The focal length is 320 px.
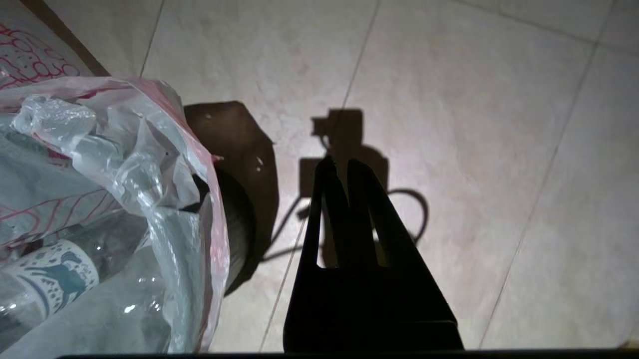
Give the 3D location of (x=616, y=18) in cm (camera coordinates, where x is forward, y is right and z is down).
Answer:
(45.4, 42.8, -23.4)

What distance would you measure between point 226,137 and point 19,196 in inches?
10.11

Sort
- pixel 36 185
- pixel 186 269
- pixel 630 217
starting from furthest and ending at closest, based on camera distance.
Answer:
pixel 630 217, pixel 36 185, pixel 186 269

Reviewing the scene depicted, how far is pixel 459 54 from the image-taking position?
461 millimetres

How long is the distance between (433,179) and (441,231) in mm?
77

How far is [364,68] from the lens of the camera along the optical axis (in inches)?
18.31

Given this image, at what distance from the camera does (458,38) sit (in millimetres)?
462

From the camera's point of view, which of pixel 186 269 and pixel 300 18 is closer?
pixel 186 269

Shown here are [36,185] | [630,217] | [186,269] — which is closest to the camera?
[186,269]

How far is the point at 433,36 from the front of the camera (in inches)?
18.21

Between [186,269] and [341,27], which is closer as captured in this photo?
[186,269]

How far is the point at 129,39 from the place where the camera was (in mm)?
480

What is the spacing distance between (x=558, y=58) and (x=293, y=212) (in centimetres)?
44.6

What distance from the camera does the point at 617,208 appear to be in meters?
0.450

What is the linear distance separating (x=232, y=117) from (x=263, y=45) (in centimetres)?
11.6

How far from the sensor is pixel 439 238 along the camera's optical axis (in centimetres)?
46.3

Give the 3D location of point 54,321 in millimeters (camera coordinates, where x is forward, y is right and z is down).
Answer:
(280, -232, 124)

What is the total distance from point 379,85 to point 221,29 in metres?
0.247

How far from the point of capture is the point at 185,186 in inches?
8.99

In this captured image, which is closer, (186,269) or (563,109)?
(186,269)

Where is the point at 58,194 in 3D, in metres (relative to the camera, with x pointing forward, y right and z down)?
(0.281, -0.230, 0.012)

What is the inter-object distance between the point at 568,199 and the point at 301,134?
0.395 meters

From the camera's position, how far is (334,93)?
46.7 cm
